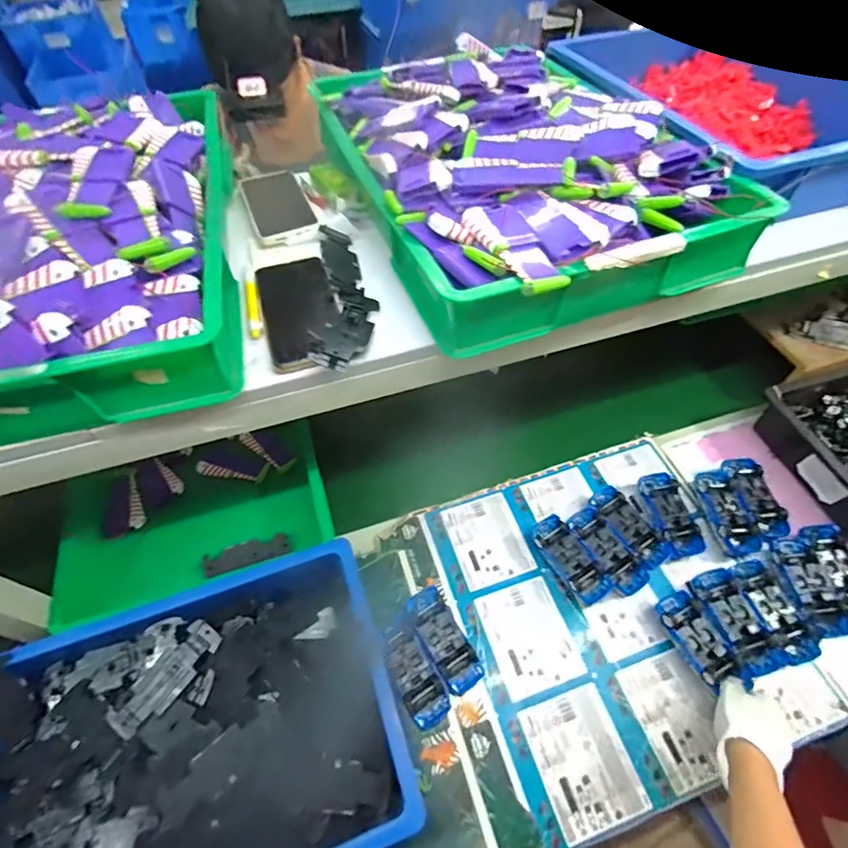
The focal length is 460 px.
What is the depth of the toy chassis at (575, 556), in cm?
66.3
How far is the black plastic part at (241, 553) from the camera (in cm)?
67.5
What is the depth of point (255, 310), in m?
0.476
